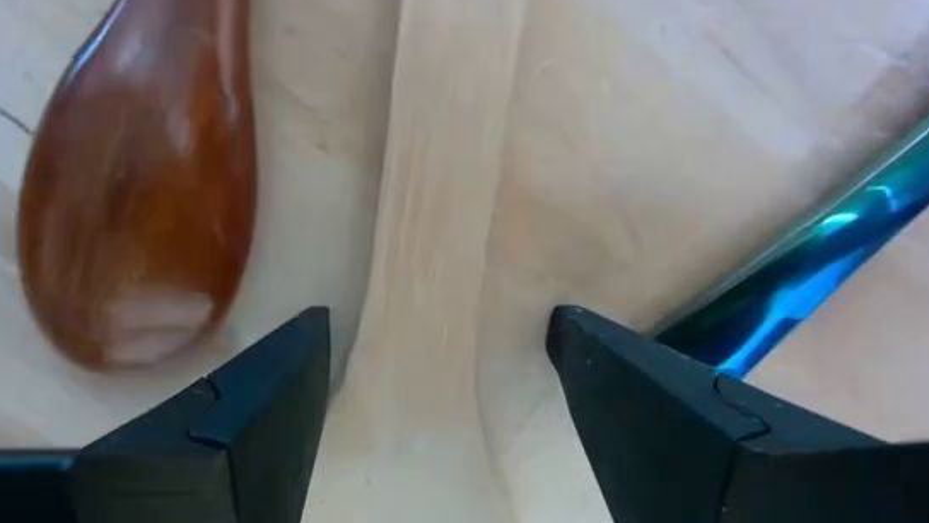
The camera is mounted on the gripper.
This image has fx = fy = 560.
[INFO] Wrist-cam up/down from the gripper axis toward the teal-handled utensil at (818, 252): up
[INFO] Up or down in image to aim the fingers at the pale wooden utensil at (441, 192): up
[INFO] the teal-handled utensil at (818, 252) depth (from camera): 8.7 centimetres
